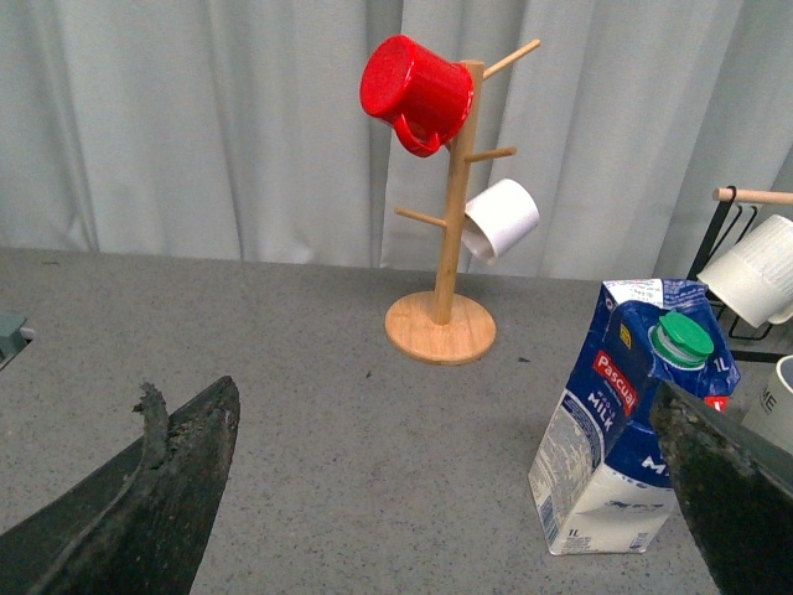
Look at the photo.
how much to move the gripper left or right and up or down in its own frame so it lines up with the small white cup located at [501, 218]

right 9.7 cm; down 10.7 cm

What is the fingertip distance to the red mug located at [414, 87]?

32.9 cm

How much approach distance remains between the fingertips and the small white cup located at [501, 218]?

39.5 cm

